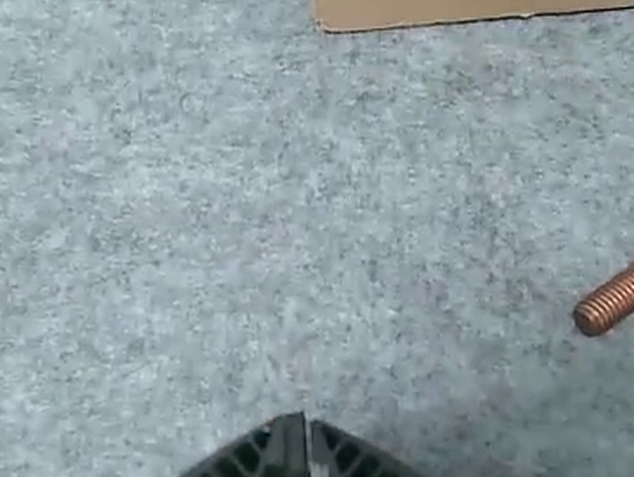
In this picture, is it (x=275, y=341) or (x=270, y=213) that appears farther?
(x=270, y=213)

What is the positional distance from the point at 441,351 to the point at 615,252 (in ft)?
0.184

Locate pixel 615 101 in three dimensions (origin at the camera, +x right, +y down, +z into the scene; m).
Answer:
(0.089, -0.041, 0.240)

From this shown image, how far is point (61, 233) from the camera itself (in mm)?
219

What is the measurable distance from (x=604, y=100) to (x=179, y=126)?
0.127 m

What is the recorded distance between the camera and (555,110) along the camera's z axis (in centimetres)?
23.9

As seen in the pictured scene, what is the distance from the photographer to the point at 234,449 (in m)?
0.118

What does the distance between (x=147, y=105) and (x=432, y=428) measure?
130mm

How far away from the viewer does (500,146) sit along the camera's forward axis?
23.2cm

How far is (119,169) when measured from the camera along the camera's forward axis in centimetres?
23.1

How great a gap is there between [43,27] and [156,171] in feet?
0.239

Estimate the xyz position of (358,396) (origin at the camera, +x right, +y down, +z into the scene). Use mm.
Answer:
(10, 38, 188)

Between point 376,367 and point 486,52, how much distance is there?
115 mm

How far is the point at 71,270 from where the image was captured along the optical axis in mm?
212

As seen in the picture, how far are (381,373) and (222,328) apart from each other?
4.2cm

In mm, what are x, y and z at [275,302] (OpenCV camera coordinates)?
(-11, 16, 204)

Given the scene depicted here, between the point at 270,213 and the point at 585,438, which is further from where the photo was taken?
the point at 270,213

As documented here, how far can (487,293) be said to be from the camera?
20.3 centimetres

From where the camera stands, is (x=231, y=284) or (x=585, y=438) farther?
(x=231, y=284)

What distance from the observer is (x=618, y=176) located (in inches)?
8.82

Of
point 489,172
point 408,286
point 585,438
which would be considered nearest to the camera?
point 585,438

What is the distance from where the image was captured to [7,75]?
0.254m

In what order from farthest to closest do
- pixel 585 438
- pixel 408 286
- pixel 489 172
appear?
pixel 489 172, pixel 408 286, pixel 585 438
